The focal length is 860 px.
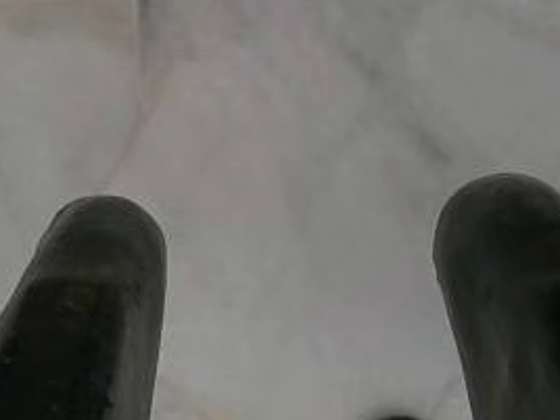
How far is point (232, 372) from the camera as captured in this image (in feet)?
2.168

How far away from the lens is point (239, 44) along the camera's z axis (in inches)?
26.96

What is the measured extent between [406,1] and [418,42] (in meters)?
0.036

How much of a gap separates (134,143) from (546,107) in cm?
32.7

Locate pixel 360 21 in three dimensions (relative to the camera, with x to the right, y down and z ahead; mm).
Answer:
(64, -150, 679)

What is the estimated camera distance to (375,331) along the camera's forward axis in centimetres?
65.7

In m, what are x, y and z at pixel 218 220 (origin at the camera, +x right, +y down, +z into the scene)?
(-0.050, 0.009, 0.673)

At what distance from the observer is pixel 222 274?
669mm

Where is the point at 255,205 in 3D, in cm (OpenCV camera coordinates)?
(-2.0, -0.3, 67.2)

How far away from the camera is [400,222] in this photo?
663mm

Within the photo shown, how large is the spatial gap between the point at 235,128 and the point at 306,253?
0.379 ft

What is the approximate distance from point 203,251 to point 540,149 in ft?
0.900

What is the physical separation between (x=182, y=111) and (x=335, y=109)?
123mm

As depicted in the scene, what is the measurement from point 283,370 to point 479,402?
0.581m

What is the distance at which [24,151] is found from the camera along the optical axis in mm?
694

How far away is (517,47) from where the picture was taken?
66.9 centimetres

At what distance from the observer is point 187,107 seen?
2.243ft

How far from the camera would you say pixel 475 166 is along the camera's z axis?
2.174ft
